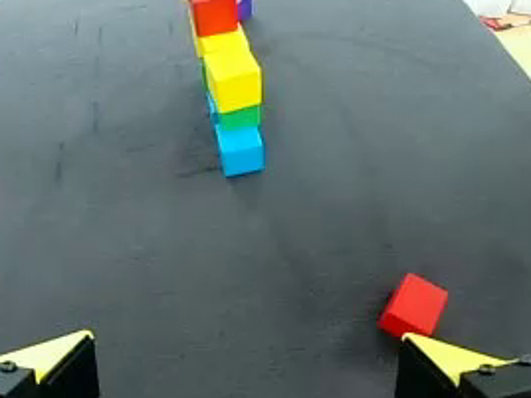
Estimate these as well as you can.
For the small rigid yellow cube at (x=232, y=70), the width is 1.4 inches.
From the look of it, the blue cube at (x=240, y=147) is 11.8 inches from the camera.
